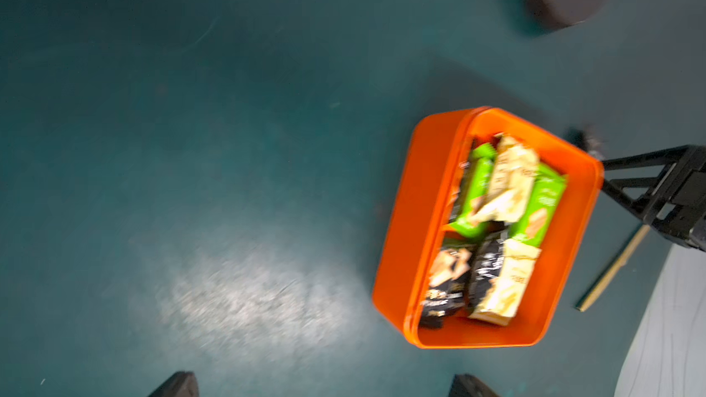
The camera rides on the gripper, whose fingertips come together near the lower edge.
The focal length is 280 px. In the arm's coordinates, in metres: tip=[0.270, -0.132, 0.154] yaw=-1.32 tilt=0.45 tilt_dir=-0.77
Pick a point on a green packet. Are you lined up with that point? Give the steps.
Green packet: pixel (527, 230)
Going straight down, the gripper lands at: (258, 261)
Offset right in the picture ~ 0.267 m
Offset up in the picture ~ 0.005 m
Picture right, in the arm's axes = (cos(yaw), sin(yaw)) = (cos(-1.32), sin(-1.32)) = (0.248, -0.969)
Picture up, in the arm's axes = (-sin(yaw), cos(yaw)) = (0.969, 0.248)
Move = offset right * picture right + offset up * picture up = 0.267 * (0.248, -0.969) + 0.005 * (0.969, 0.248) = (0.071, -0.257) m
Goal = tip + move = (0.270, -0.132) + (0.071, -0.257) = (0.341, -0.389) m
Length of the move = sqrt(0.071**2 + (-0.257)**2) = 0.267 m
Lined up (within 0.02 m)? 0.267 >= 0.02, so no
